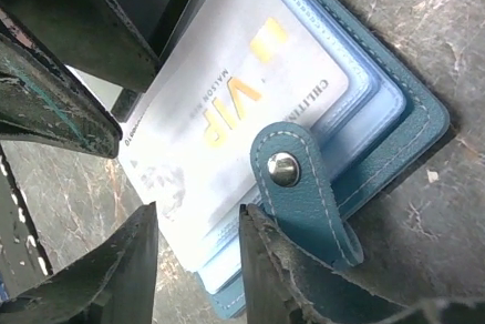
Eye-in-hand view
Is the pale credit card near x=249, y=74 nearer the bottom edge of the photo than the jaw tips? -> No.
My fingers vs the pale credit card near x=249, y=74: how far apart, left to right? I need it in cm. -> About 1.5 centimeters to the right, I think.
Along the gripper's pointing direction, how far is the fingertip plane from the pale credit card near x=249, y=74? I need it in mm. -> 29 millimeters more.
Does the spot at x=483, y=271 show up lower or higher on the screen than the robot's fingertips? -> The spot at x=483, y=271 is lower in the camera image.
